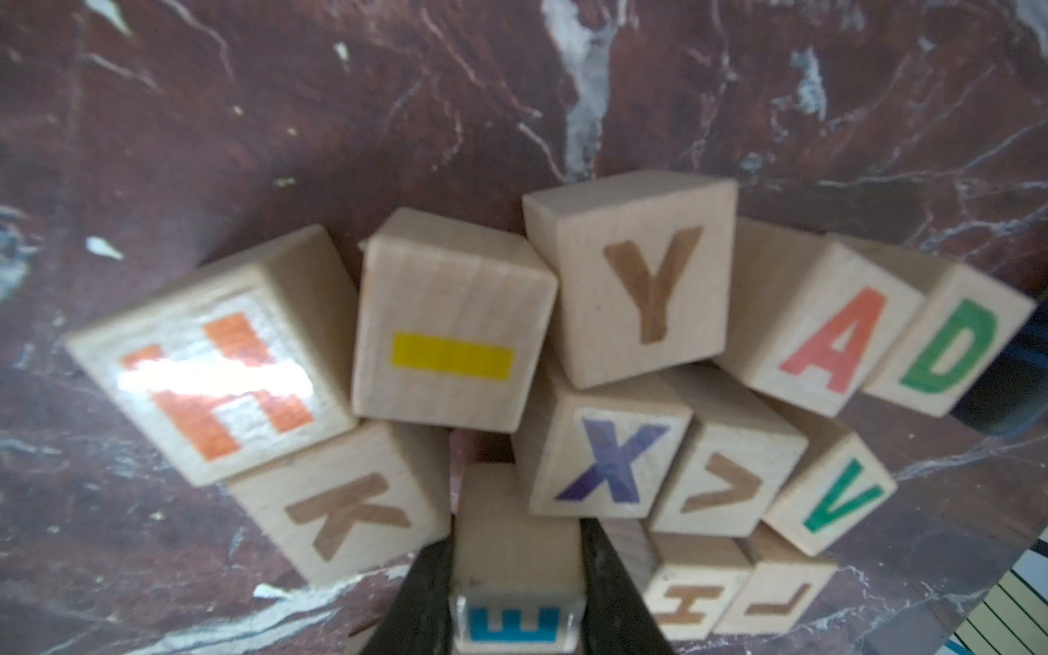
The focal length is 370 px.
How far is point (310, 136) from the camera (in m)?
0.072
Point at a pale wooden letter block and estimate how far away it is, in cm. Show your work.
Pixel: (631, 235)
Endpoints: (561, 290), (731, 251)
Size in the image = sqrt((731 - 561)^2 + (290 - 251)^2) = 174 px
Physical size: about 3.0 cm
Depth = focal length * physical size / size in the image = 370 * 3.0 / 174 = 6.4 cm
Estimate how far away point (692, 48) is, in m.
0.077
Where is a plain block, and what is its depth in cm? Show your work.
Pixel: (460, 285)
Endpoints: (360, 309), (545, 331)
Size in the image = sqrt((545 - 360)^2 + (331 - 309)^2) = 186 px
Physical size: about 3.0 cm
Depth = focal length * physical size / size in the image = 370 * 3.0 / 186 = 6.0 cm
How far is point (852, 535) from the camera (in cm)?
15.9
